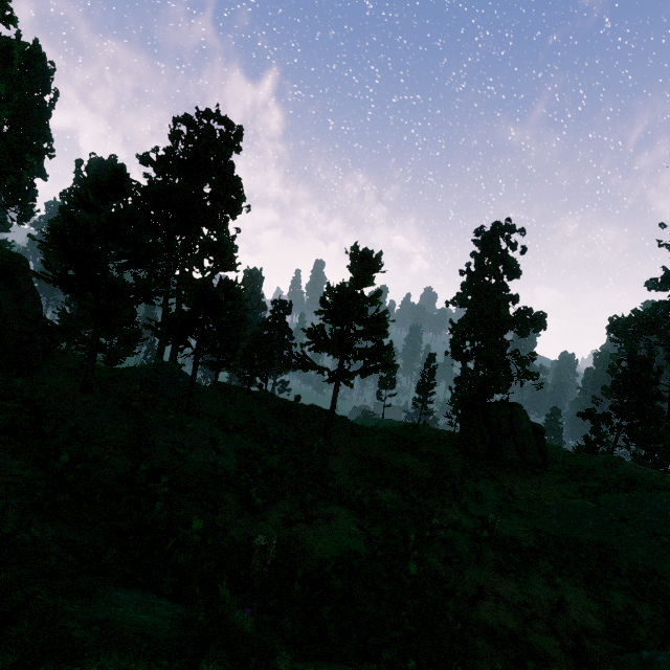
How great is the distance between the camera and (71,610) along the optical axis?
308 cm

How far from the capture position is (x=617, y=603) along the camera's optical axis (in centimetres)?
1027

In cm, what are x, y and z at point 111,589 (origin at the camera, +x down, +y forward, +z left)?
(297, 390, 260)

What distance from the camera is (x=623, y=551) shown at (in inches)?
512

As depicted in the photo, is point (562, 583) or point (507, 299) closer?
point (562, 583)

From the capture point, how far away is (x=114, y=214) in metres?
8.63

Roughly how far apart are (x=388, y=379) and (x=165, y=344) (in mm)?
70166

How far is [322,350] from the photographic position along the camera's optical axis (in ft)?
58.5

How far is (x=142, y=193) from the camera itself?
966 inches

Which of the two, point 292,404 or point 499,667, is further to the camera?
point 292,404

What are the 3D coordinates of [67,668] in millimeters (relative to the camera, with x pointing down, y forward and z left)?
(2440, 2451, 1957)

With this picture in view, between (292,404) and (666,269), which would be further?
(666,269)

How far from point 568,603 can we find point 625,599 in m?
2.89

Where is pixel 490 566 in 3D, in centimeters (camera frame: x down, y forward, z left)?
(695, 1004, -466)

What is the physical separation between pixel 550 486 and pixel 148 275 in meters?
28.6

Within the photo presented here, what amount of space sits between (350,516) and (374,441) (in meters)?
11.0

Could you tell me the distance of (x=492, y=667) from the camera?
641 cm

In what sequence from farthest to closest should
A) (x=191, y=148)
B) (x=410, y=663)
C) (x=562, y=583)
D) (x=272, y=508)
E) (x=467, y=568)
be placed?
(x=191, y=148) → (x=562, y=583) → (x=467, y=568) → (x=272, y=508) → (x=410, y=663)

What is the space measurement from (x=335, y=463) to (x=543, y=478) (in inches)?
447

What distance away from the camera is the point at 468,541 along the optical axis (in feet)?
34.3

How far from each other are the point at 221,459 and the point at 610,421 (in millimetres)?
54261

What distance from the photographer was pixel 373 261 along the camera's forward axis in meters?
19.3

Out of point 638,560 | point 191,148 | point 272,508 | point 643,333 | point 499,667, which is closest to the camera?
point 499,667
